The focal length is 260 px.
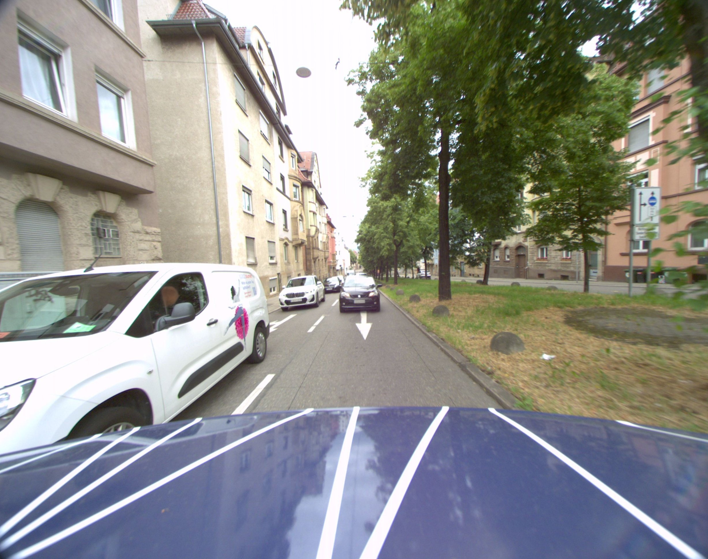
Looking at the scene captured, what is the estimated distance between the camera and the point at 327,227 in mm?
50229

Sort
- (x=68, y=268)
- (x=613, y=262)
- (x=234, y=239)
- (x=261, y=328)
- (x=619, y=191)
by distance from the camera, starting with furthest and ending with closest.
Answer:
(x=613, y=262) → (x=234, y=239) → (x=619, y=191) → (x=68, y=268) → (x=261, y=328)

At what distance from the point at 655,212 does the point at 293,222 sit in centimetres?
2458

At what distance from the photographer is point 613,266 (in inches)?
731

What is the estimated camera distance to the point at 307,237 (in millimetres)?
30427

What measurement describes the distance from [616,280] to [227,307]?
82.1 ft

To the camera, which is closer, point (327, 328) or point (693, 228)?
point (693, 228)

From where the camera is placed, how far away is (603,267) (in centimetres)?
1947

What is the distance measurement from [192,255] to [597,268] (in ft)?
93.0

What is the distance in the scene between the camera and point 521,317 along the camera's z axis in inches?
245

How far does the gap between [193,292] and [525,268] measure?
33.9 meters

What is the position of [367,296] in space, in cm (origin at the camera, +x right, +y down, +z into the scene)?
(55, 69, 1047)

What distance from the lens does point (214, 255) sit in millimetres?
14131

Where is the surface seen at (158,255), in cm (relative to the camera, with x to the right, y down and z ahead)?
(-663, -83, 899)

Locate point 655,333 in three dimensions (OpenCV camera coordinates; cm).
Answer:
(575, 103, 497)

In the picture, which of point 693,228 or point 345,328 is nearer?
point 693,228

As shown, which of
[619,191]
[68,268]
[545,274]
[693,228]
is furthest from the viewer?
[545,274]

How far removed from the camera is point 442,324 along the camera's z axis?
6874mm

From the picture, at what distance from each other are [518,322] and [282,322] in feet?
25.2

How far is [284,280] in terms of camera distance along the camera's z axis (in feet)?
75.3

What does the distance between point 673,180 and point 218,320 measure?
4.98 meters

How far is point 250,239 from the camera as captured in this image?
16.8 m

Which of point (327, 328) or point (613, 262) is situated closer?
point (327, 328)
